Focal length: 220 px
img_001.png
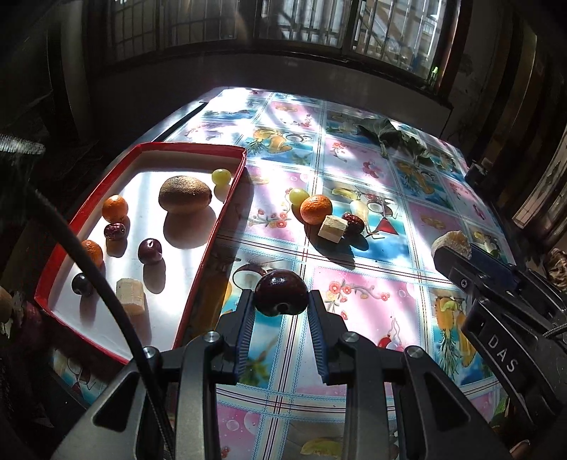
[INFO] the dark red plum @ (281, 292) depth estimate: 5 in
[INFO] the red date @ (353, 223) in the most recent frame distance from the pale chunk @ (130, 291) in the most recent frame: 9 in
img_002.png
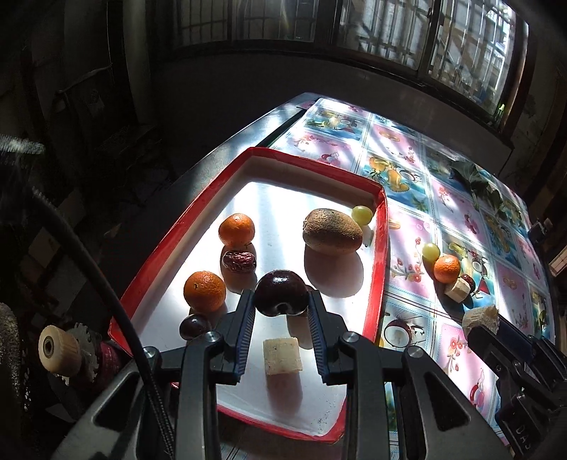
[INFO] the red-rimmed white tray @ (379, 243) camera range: 9 in
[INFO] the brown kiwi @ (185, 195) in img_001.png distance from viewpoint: 9 in
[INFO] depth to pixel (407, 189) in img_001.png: 13 in
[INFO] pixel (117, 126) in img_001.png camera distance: 50 in
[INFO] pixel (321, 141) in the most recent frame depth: 15 in
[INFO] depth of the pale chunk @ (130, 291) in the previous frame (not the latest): 6 in
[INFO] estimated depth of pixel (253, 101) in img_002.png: 50 in
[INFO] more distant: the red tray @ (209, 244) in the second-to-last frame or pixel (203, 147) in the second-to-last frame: Pixel (203, 147) in the second-to-last frame
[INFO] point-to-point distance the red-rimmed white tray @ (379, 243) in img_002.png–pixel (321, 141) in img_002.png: 10 in
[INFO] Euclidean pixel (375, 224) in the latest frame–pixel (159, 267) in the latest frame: 10 in
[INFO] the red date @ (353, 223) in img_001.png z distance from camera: 9 in
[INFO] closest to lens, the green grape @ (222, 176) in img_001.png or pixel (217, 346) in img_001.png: Pixel (217, 346) in img_001.png
